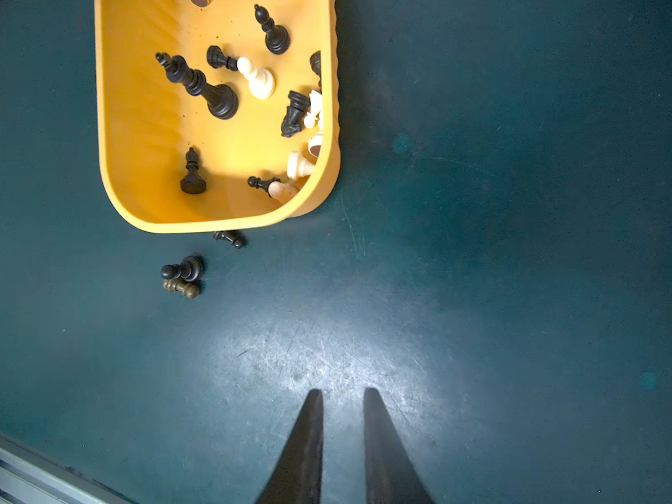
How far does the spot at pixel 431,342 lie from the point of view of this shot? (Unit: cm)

21.0 cm

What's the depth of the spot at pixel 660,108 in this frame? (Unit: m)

0.179 m

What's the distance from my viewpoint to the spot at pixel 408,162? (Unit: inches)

8.4 in

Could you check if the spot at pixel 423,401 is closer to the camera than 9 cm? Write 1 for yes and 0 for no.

0

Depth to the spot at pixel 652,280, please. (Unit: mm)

180 mm

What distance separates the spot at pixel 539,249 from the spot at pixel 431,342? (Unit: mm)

95 mm

